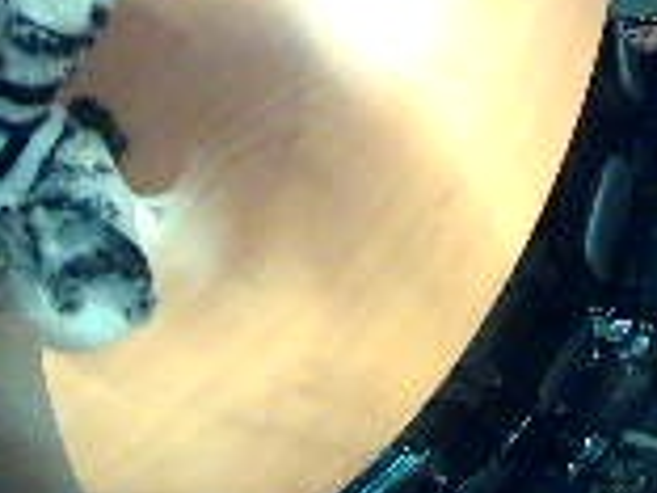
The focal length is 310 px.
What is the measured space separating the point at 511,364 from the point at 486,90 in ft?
6.498

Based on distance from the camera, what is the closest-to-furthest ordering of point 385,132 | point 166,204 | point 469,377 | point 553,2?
point 166,204 < point 385,132 < point 553,2 < point 469,377

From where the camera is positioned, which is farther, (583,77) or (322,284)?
(583,77)

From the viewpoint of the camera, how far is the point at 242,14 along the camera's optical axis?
0.388 ft

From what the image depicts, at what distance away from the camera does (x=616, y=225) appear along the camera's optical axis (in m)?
1.046

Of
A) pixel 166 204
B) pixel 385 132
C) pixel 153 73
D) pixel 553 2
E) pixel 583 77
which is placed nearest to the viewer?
pixel 153 73

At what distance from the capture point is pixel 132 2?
0.099 metres

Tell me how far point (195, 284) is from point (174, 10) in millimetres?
129

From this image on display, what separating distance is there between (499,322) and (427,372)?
1.744 m

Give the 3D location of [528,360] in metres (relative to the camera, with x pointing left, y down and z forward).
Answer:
(-1.059, 0.747, 1.647)

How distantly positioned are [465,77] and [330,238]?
0.145 meters

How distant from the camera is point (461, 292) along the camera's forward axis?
0.244 meters

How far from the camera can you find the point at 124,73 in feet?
0.366

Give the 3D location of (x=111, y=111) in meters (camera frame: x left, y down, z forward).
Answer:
(0.098, -0.048, 0.116)

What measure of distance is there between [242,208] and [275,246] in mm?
27

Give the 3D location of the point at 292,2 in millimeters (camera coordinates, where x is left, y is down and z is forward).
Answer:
(23, -118, 124)

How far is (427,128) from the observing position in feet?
0.602

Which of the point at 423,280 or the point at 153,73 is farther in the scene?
the point at 423,280

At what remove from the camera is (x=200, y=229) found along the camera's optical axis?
0.491ft

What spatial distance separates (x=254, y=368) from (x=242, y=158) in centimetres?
11.9

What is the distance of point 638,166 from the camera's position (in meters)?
1.196

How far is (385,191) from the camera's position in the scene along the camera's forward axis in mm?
185

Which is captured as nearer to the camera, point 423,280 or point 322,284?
point 322,284
